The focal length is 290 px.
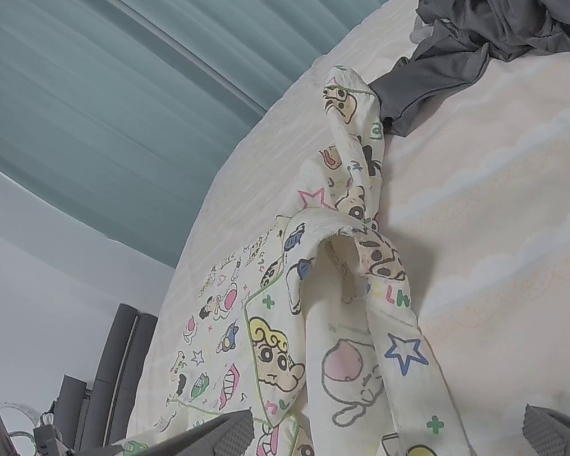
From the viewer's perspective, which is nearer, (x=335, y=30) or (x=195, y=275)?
(x=195, y=275)

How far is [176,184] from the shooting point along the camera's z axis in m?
1.981

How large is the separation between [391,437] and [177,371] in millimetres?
473

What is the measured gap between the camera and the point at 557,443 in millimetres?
40

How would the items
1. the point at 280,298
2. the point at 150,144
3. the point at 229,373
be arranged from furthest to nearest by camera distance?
the point at 150,144, the point at 229,373, the point at 280,298

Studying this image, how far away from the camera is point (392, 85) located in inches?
11.09

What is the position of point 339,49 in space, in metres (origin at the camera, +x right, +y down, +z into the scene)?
(0.142, -0.581, 0.873)

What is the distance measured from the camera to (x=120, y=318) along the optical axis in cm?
215.6

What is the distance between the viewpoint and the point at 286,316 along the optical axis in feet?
0.543

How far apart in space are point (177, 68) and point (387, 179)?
61.75 inches

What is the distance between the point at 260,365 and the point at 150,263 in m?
2.600

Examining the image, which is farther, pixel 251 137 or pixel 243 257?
pixel 251 137

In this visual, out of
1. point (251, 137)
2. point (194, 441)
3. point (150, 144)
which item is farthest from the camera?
point (150, 144)

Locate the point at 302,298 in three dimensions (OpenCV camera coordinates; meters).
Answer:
(0.008, 0.037, 0.152)

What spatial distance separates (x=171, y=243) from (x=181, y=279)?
5.360 feet

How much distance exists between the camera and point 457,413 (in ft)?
0.327

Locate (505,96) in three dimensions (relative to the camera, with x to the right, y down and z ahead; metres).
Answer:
(0.161, -0.111, 0.174)

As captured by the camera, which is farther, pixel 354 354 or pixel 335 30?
pixel 335 30

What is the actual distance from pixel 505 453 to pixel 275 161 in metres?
0.618

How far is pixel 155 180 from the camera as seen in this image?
1.982m

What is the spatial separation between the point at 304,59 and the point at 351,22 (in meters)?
0.278

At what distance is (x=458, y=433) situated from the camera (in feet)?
0.308

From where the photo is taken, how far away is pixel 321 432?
0.375 ft
